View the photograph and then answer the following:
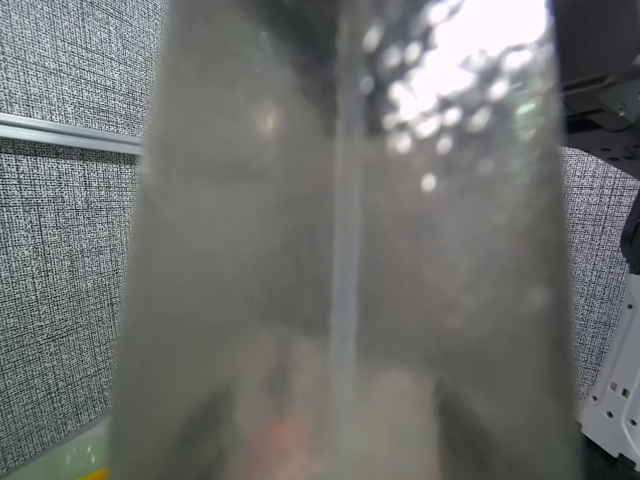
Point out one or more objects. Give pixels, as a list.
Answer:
- smoky bottle [247,249]

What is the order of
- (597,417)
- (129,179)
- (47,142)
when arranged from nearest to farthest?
(597,417) → (47,142) → (129,179)

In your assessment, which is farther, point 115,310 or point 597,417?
point 115,310

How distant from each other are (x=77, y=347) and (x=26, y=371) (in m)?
0.063

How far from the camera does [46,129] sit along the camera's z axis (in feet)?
1.306

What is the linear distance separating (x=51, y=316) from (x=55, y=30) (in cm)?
40.7

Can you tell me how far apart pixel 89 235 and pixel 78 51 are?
0.273m

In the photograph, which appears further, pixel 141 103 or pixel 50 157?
pixel 141 103

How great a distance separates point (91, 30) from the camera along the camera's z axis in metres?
0.445

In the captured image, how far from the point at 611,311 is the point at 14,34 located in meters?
1.020

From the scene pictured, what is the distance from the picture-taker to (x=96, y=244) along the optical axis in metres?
0.481

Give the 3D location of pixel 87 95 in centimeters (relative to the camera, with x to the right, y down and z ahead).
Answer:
(-38.0, -22.1, 44.8)

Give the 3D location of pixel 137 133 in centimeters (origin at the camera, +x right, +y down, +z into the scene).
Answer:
(-34.9, -19.1, 52.1)

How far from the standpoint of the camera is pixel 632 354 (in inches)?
10.49

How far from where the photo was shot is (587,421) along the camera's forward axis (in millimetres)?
292

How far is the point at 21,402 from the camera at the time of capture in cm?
41.2

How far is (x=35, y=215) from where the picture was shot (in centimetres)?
40.8

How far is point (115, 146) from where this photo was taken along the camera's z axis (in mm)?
478
